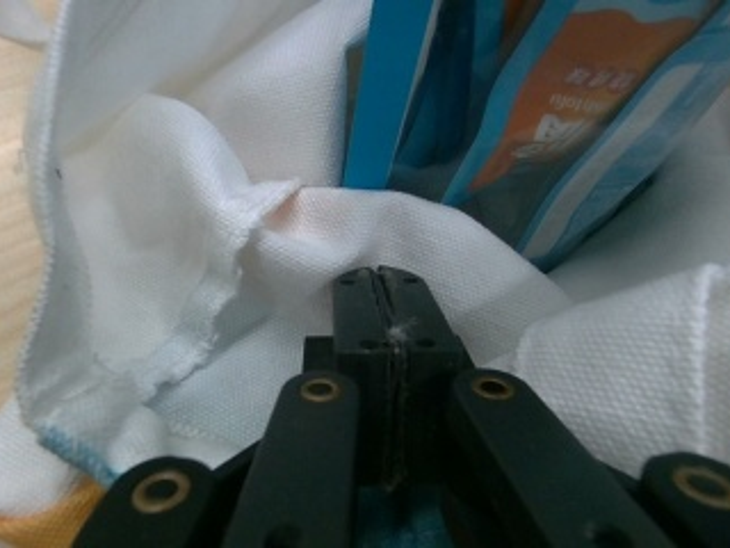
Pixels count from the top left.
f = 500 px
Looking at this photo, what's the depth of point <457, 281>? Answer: About 105 millimetres from the camera.
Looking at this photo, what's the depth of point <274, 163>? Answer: About 124 millimetres from the camera.
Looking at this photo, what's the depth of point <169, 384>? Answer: About 102 millimetres from the camera.
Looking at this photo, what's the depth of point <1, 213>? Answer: About 150 millimetres from the camera.
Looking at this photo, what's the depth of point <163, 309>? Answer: About 112 millimetres from the camera.
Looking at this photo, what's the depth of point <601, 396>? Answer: About 84 millimetres from the camera.
